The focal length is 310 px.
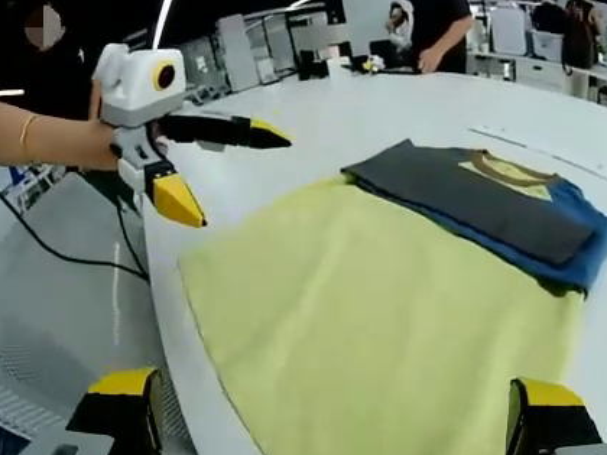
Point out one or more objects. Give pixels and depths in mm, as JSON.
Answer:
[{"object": "template", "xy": [471, 201], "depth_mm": 302}]

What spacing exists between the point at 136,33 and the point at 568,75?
5963 mm

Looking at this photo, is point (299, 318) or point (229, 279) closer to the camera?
point (299, 318)

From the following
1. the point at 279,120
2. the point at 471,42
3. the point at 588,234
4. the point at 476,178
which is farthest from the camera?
the point at 471,42

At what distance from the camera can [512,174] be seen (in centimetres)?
33.3

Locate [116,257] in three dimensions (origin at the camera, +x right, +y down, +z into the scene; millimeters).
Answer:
(-245, 38, 345)

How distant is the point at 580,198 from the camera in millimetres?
253

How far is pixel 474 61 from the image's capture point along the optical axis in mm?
2388

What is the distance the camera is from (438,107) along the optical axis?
628mm

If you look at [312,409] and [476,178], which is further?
[476,178]

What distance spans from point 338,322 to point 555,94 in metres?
0.971

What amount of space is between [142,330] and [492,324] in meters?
0.317

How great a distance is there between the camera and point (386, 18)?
252.6 cm

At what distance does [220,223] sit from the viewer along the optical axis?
0.405 meters

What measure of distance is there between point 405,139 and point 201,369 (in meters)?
0.467

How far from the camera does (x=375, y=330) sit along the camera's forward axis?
208 mm

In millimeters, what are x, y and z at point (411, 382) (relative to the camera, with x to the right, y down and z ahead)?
(66, 98, 167)

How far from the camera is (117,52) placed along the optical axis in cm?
20.2
